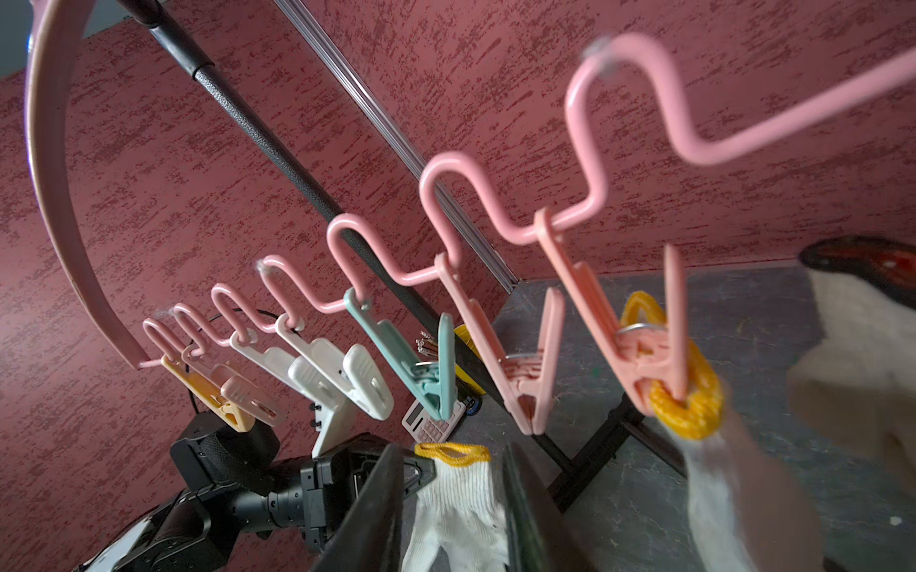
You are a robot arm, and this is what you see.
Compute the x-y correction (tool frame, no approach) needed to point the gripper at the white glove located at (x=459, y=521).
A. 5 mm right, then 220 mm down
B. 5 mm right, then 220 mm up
A
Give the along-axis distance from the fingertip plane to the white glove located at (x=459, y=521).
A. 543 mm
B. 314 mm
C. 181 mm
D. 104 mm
D
